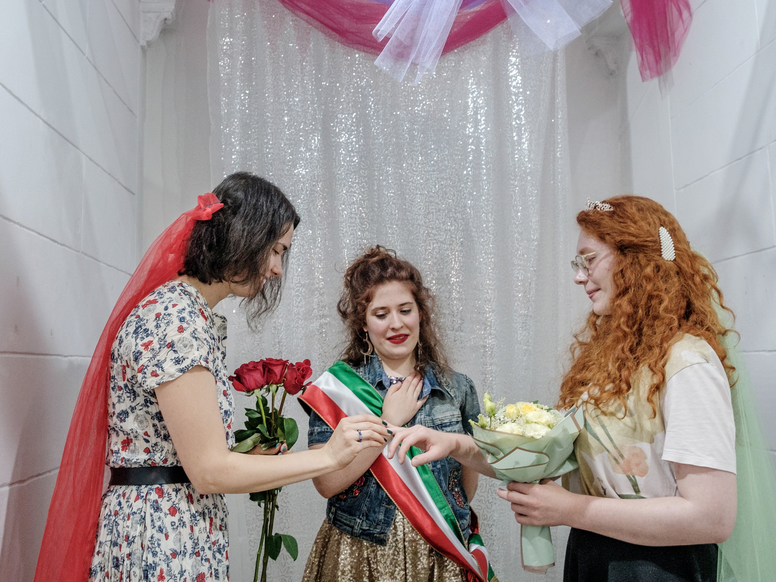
So how far away from us is the short sleeve @ (699, 419) in this picture (meters)? 1.85 meters
So how far away from us is the denim jacket in this picture (meters)? 2.50 meters
So how far away from us is the bouquet of white and yellow flowers @ (528, 458) in this picture (meters)? 1.92 meters
